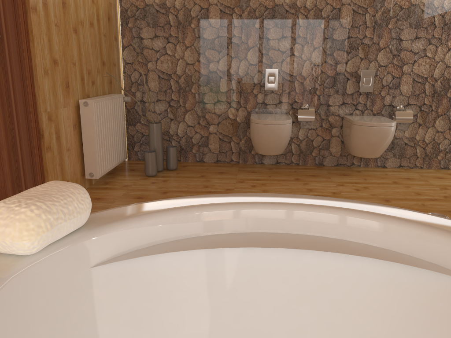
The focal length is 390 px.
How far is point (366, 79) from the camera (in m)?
3.618
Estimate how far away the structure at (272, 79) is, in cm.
368.8
